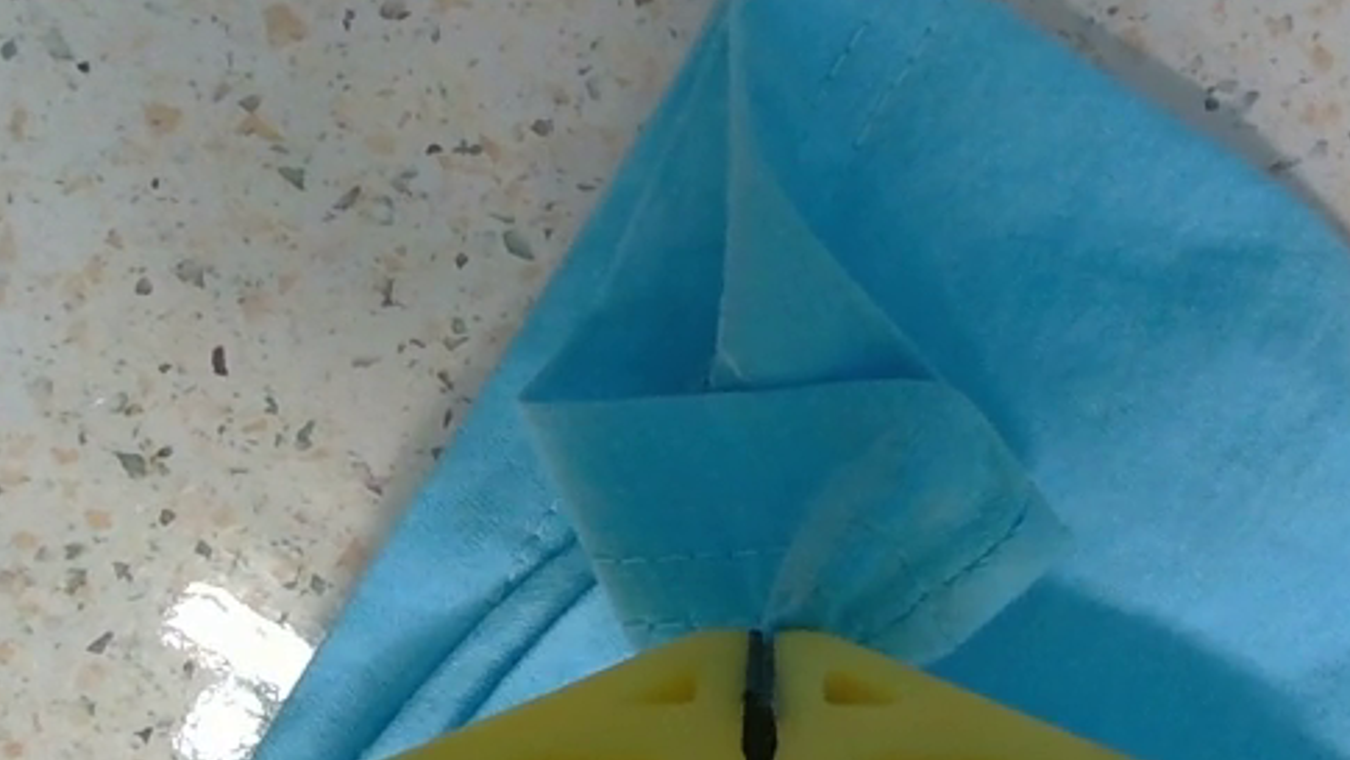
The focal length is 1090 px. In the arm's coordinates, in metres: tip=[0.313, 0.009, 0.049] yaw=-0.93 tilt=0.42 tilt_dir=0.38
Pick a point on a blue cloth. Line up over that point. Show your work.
Blue cloth: at (922, 354)
Going straight down, the gripper lands at: (741, 611)
Error right in the image: about 0.022 m
Error up in the image: about 0.025 m
Image right, in the arm's axes = (cos(yaw), sin(yaw)) = (cos(-0.93), sin(-0.93)) = (0.598, -0.802)
Image up, in the arm's axes = (-sin(yaw), cos(yaw)) = (0.802, 0.598)
Move = error right * image right + error up * image up = 0.022 * (0.598, -0.802) + 0.025 * (0.802, 0.598) = (0.033, -0.003) m
New position = tip + move = (0.313, 0.009) + (0.033, -0.003) = (0.346, 0.006) m
Distance to move = sqrt(0.033^2 + (-0.003)^2) = 0.033 m
Lined up before the move (within 0.02 m)? 0.033 >= 0.02, so no
